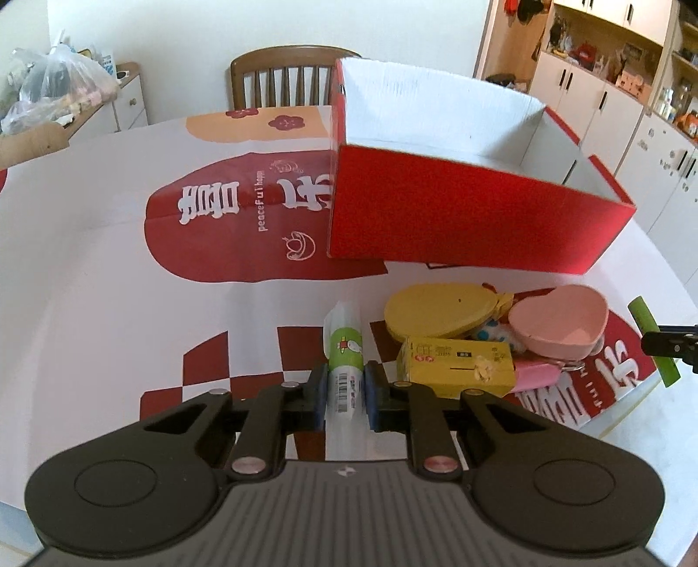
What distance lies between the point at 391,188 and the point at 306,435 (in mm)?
158

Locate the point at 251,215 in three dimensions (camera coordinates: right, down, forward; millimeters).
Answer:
(-89, -63, 285)

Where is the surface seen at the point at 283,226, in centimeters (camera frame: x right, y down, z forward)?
(-5.7, -5.0, 27.9)

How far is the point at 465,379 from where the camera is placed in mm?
172

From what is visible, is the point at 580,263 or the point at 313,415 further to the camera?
the point at 580,263

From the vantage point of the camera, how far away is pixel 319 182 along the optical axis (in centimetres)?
32.4

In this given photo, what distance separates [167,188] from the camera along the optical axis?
29.7cm

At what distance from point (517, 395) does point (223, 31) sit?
1188mm

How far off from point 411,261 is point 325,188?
0.390 ft

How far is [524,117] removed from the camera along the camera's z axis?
1.143 ft

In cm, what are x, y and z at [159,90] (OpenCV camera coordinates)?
(-65.1, -67.3, 84.4)

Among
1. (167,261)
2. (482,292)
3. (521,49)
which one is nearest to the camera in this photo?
(482,292)

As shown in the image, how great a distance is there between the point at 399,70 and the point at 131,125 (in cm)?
85.6

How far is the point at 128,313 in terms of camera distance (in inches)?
8.03

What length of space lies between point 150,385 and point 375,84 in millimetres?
367

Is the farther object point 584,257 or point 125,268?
point 584,257

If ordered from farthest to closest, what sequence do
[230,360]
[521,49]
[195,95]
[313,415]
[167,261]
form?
[521,49] > [195,95] > [167,261] > [230,360] > [313,415]

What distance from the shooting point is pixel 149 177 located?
0.32 meters

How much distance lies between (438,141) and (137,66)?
3.386ft

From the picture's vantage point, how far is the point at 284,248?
10.31 inches

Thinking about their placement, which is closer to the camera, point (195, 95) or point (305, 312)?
point (305, 312)

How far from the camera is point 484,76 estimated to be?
244.9 cm

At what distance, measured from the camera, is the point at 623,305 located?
268mm
